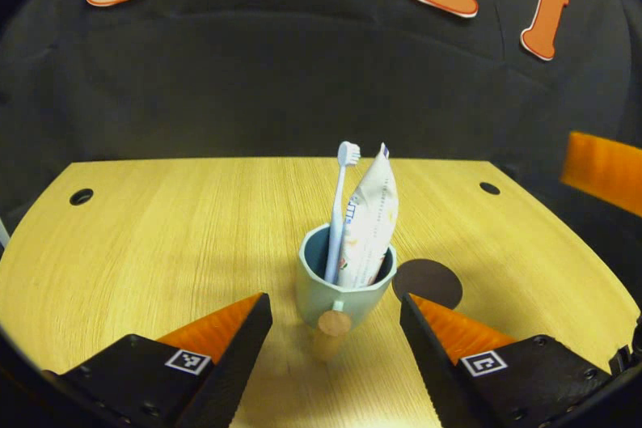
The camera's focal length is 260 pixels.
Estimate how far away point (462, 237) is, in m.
0.406
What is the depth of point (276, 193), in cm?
44.7
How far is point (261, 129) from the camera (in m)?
0.473
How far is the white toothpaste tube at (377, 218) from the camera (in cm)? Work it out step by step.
Physical size: about 3.6 cm
Edges: (346, 211), (395, 222)
Size in pixels = sqrt((395 - 346)^2 + (222 - 211)^2) = 50 px
Depth = focal length * physical size / size in pixels = 260 * 3.6 / 50 = 18.7 cm
